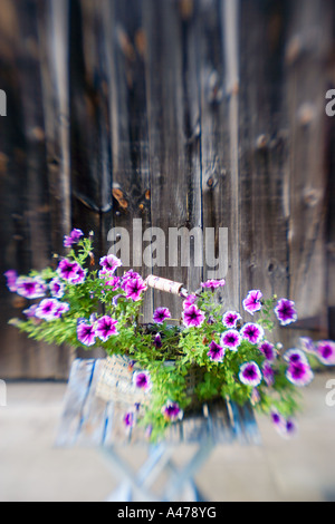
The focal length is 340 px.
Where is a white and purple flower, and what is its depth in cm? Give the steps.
Location: (50, 309)
Opposite edges: (35, 312), (68, 307)
Size in pixels = √((68 - 35)² + (312 - 307)²) = 33 px
True size ≈ 6.9 cm
Distance from the camera = focal length · true size / size in pixels = 340 · 6.9 / 33 = 71.1 cm
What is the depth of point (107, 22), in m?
1.127
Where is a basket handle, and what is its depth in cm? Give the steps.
Location: (166, 285)
Opposite edges: (146, 279), (188, 293)
Size in pixels = √((188 - 146)² + (293 - 279)²) = 44 px
True size ≈ 9.9 cm
Distance from the camera = focal length · true size / size in pixels = 340 · 9.9 / 44 = 76.5 cm
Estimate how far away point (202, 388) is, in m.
0.672
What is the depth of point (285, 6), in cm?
110.2
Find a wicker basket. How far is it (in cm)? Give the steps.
Location: (126, 367)
Opposite edges: (121, 401), (181, 283)
Size in pixels = √((181 - 121)² + (401 - 283)²) = 132 px
True size ≈ 27.0 cm
Distance from the camera = focal length · true size / size in pixels = 340 · 27.0 / 132 = 69.5 cm
